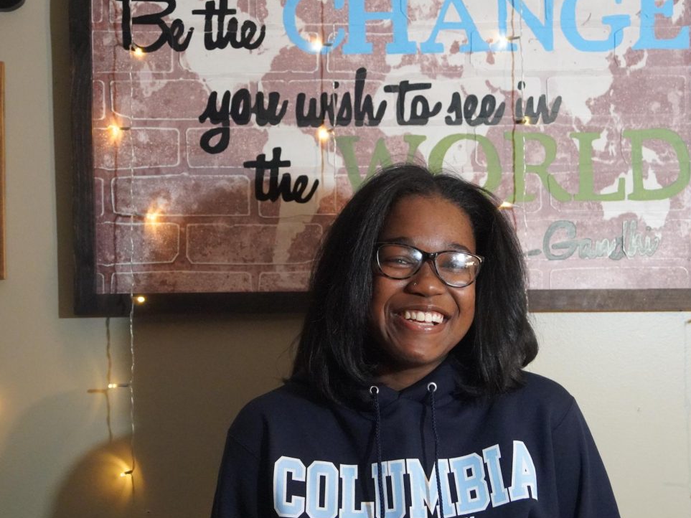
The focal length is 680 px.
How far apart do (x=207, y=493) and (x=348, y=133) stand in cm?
76

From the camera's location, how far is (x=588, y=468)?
996 mm

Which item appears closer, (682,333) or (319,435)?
(319,435)

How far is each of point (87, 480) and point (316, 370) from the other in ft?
1.98

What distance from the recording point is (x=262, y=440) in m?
1.02

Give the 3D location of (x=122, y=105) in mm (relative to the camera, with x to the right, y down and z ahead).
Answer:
(-432, -298, 1331)

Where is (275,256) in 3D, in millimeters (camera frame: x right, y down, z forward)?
(-136, -5, 1328)

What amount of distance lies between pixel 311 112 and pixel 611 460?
2.95 feet

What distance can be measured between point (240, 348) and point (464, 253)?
55 centimetres

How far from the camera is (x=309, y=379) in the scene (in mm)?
1064

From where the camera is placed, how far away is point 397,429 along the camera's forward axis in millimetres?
997

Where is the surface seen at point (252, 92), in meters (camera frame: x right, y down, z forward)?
(-0.18, -0.32, 1.32)

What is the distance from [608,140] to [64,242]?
108 centimetres

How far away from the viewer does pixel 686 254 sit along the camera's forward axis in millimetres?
1315

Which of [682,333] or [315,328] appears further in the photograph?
[682,333]

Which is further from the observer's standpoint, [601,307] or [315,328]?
[601,307]

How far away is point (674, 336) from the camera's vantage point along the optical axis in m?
1.34

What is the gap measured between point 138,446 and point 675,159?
3.89ft

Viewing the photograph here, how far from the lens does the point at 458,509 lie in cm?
95

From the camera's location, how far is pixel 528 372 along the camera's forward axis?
1090mm

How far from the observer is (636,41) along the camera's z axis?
1310 millimetres
